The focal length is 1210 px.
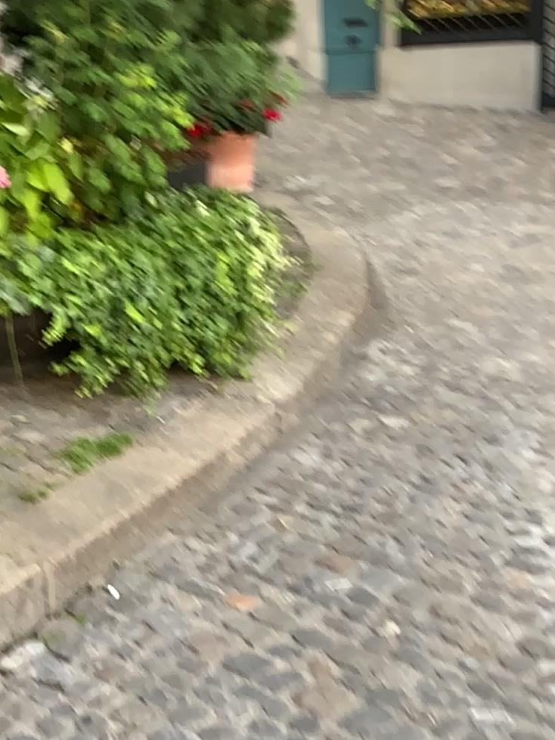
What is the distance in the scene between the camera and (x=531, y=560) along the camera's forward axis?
135 inches

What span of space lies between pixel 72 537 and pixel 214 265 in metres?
1.48

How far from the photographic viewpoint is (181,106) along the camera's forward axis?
14.9 feet

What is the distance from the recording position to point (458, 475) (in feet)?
13.2

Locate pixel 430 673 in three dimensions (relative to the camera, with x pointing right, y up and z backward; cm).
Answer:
(36, -71, -286)

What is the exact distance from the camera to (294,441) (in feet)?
14.3

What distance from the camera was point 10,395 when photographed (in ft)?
14.6

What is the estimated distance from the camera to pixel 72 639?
311cm

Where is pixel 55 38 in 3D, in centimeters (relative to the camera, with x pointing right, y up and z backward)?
(-79, 118, -431)

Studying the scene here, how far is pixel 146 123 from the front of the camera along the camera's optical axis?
4.28m

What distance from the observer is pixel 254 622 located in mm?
3138

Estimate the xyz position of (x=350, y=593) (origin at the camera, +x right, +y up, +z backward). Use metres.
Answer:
(0.20, -0.60, -3.26)

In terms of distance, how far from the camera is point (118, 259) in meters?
4.29
